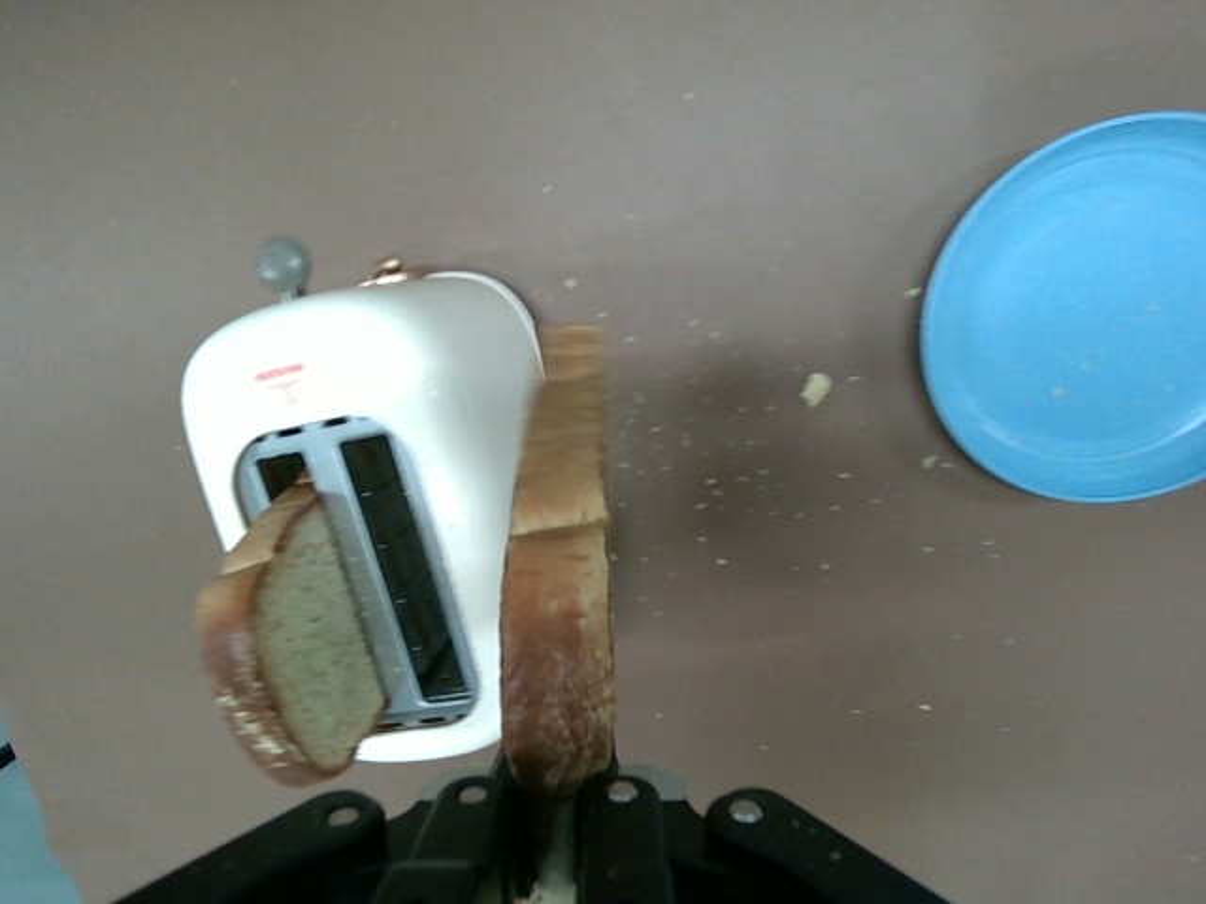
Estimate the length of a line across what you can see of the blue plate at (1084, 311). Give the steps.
True size ≈ 19.1 cm
Edge pixels: (1062, 138), (1062, 500)
Apparent size = 500 - 138 = 362 px
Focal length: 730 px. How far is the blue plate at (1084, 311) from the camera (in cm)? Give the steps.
Depth = focal length × true size / apparent size = 730 × 19.1 / 362 = 38.5 cm
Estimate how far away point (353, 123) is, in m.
0.427
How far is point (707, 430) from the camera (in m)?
0.448
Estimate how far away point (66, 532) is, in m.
0.536
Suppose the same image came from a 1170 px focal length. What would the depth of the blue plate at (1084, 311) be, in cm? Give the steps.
Depth = focal length × true size / apparent size = 1170 × 19.1 / 362 = 61.7 cm
